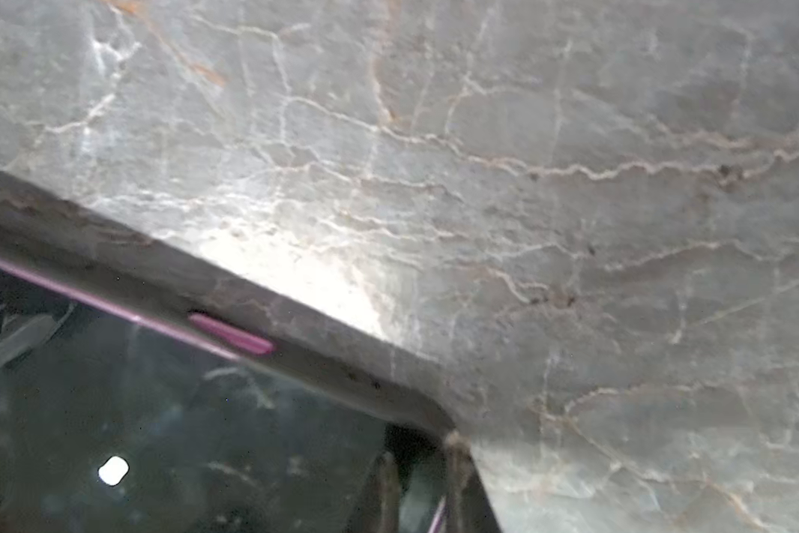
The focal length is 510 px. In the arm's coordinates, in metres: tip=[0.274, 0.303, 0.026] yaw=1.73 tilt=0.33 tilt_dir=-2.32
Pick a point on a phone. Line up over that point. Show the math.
Phone: pixel (147, 445)
Spot straight below the gripper: (415, 473)
Gap right in the picture ~ -0.056 m
Gap up in the picture ~ 0.000 m
Picture right, in the arm's axes = (cos(yaw), sin(yaw)) = (cos(1.73), sin(1.73)) = (-0.159, 0.987)
Picture up, in the arm's axes = (-sin(yaw), cos(yaw)) = (-0.987, -0.159)
Move = gap right * picture right + gap up * picture up = -0.056 * (-0.159, 0.987) + 0.000 * (-0.987, -0.159) = (0.009, -0.055) m
Goal = tip + move = (0.274, 0.303) + (0.009, -0.055) = (0.283, 0.248) m
Distance to move = sqrt(0.009**2 + (-0.055)**2) = 0.056 m
Lined up already (within 0.02 m)? 0.056 >= 0.02, so no
